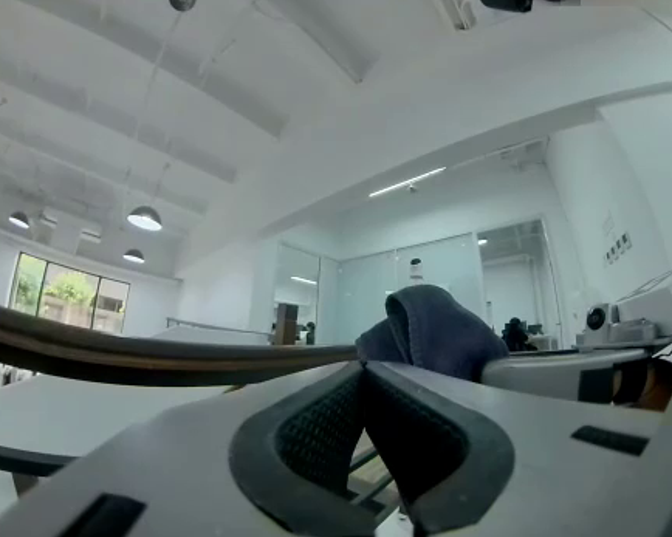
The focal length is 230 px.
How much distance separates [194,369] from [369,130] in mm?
2499

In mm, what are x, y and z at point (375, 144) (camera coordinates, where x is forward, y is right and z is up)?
(2071, 367, 1210)

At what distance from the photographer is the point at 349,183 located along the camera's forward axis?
2.20 metres

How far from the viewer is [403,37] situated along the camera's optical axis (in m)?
1.99

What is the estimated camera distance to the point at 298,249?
15.571 feet

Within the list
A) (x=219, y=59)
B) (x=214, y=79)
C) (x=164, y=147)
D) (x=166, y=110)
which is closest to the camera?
(x=219, y=59)

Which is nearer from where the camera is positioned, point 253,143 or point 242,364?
point 242,364

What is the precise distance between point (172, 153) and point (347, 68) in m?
3.75

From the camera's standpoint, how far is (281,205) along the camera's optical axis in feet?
10.02

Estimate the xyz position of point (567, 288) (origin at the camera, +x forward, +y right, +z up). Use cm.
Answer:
(237.0, 321.2, -34.2)

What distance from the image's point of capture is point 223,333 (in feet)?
6.86

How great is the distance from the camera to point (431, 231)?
4.02m

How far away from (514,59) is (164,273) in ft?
31.09

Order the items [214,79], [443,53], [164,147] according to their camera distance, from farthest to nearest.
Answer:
[164,147] > [214,79] > [443,53]

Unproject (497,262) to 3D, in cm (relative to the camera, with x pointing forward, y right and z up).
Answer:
(490.9, 393.0, 10.8)

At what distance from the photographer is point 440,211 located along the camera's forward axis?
12.997 ft

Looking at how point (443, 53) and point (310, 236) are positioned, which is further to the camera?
point (310, 236)

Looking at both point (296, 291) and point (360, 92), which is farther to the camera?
point (296, 291)

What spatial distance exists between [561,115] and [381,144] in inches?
59.91

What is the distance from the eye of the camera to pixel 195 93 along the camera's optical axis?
2858 millimetres

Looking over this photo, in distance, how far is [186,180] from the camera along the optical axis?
4787mm

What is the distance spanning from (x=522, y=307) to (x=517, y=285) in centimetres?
52.4

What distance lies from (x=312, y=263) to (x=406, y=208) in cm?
227.5
